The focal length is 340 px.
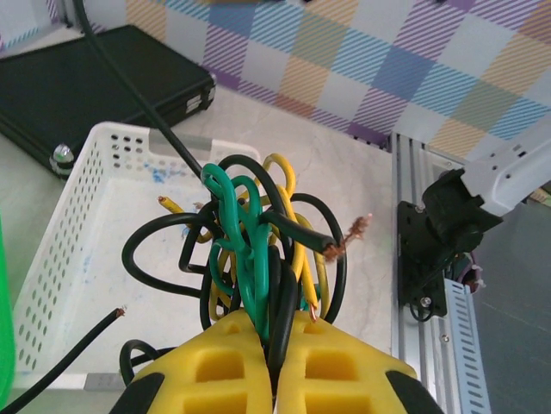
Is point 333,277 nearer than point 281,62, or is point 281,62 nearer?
point 333,277

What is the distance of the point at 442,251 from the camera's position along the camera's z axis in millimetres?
466

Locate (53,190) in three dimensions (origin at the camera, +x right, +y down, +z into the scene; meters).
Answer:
(-0.281, -0.023, 0.434)

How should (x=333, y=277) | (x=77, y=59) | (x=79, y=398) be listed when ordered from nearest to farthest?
(x=79, y=398), (x=333, y=277), (x=77, y=59)

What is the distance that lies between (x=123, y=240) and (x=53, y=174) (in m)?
0.138

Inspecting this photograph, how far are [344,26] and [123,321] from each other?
600 mm

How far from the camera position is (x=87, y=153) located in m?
0.385

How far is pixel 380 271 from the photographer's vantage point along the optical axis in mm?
494

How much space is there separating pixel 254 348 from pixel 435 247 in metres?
0.463

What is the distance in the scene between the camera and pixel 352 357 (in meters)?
0.069

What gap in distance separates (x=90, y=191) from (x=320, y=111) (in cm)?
51.2

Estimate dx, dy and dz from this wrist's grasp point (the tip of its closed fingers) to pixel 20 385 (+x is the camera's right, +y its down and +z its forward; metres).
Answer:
(-0.178, 0.090, 0.145)

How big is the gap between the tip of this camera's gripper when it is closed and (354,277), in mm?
405

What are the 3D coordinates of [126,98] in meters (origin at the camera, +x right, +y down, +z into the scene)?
(-0.206, -0.157, 0.482)

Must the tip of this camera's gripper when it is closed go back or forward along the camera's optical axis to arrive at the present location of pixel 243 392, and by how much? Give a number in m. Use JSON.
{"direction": "back", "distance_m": 0.035}

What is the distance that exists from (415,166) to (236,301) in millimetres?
669

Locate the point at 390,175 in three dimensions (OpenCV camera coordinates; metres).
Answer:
(0.228, -0.062, 0.643)

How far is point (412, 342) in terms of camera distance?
436mm

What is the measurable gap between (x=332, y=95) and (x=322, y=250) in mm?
704

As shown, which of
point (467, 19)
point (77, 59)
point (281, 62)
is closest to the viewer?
point (77, 59)

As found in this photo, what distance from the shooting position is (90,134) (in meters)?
0.399

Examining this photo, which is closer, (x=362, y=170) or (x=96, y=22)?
(x=362, y=170)

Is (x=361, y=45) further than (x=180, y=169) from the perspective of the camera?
Yes

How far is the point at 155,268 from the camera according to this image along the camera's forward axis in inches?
15.87

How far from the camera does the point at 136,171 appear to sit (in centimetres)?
46.7

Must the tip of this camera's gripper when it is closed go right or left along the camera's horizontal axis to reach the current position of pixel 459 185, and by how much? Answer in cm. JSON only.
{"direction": "right", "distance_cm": 23.9}

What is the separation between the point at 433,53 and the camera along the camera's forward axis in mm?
615
